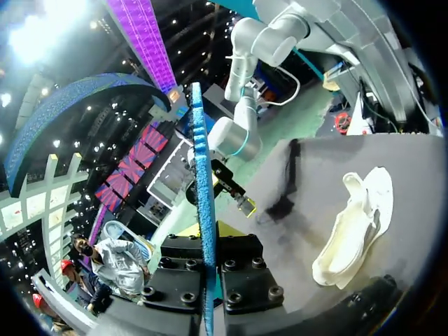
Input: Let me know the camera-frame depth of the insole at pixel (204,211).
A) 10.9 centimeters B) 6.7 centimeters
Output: B
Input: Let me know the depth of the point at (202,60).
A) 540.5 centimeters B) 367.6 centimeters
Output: A
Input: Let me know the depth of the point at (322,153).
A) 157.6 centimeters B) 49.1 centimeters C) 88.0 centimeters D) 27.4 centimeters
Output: B
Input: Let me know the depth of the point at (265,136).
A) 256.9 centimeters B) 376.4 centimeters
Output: B
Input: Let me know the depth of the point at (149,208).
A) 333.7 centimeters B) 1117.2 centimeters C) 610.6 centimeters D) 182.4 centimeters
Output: C
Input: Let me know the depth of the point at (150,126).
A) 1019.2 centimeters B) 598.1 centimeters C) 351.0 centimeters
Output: B
